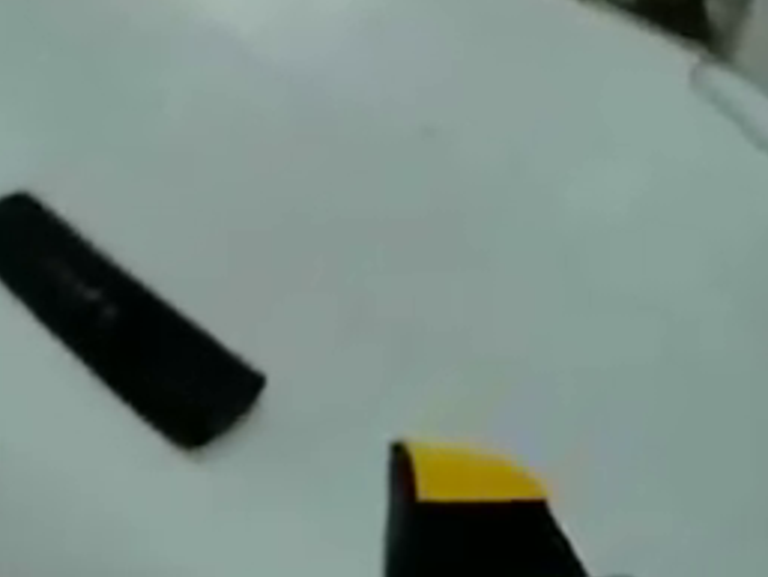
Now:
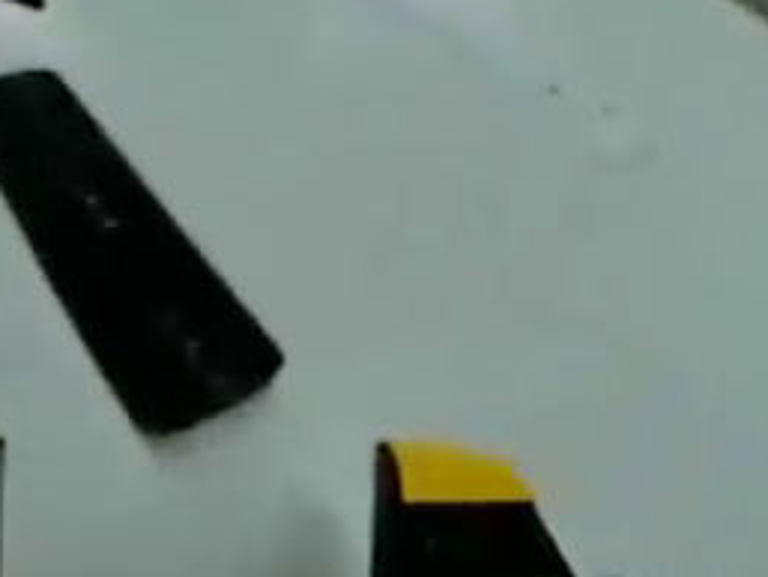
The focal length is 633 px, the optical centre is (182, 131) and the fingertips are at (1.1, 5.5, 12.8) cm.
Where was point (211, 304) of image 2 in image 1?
[195, 346]
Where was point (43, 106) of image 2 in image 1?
[26, 223]
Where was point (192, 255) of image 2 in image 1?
[173, 319]
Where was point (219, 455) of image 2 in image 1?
[229, 460]
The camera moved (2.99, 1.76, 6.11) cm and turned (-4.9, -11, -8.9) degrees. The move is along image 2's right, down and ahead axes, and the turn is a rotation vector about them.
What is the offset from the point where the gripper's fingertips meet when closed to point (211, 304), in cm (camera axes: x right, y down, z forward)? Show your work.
In image 1: (195, 346)
Lens distortion: small
Corrected for the turn = (195, 346) rotated by (4.9, 11, 8.9) degrees = (287, 299)
Disparity in x = 287 - 211 = 76 px
Pixels from centre = 287 - 182 = 105 px
Depth = (focal length · move right - pixels from centre · move ahead) / disparity = (633 · 2.99 - 105 · 6.11) / 76 = (1892.67 - 641.55) / 76 = 1251.12 / 76 = 16.5 cm
Right of the camera = (x - centre x) · depth / focal length = (211 - 182) · 16.5 / 633 = 0.8 cm
Down from the camera = (y - centre y) · depth / focal length = (304 - 131) · 16.5 / 633 = 4.5 cm
From the fingertips = (right, down, depth) - fingertips = (0.8, 4.5, 16.5) - (1.1, 5.5, 12.8) = (-0.3, -1.0, 3.7) cm
Would the fingertips close on that exact spot? no
